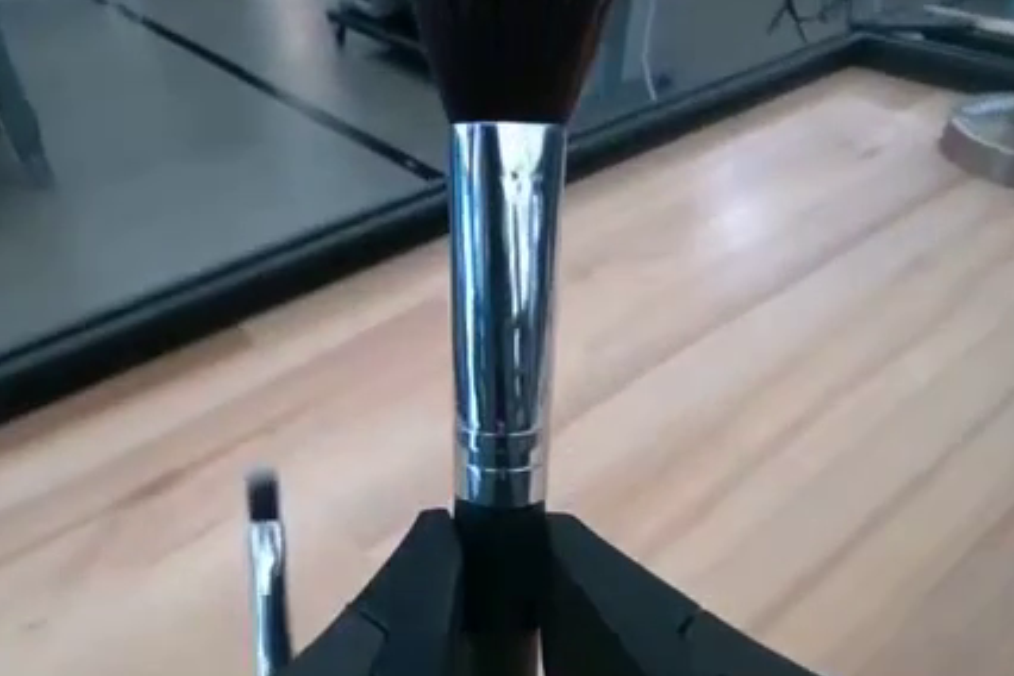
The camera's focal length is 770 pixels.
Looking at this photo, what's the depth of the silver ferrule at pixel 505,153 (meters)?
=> Around 0.08 m
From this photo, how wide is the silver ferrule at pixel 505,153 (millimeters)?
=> Around 11 mm
